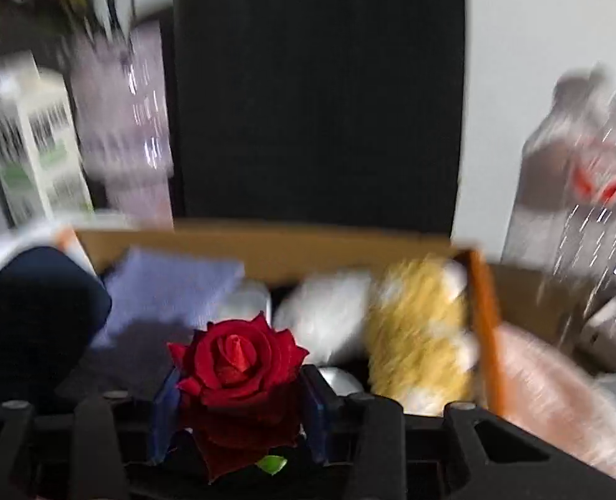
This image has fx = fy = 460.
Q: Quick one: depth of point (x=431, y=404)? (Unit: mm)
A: 219
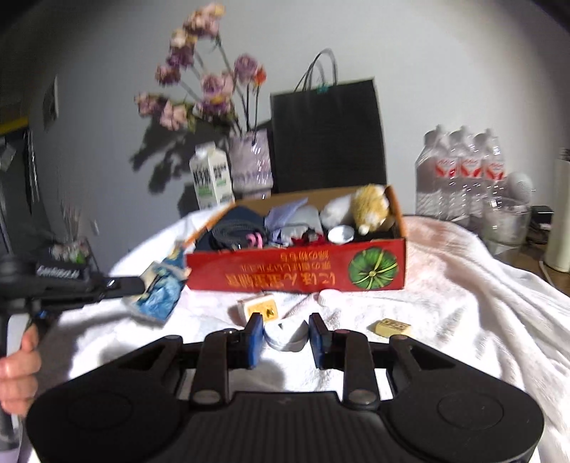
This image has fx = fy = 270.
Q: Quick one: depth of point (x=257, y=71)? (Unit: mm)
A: 464
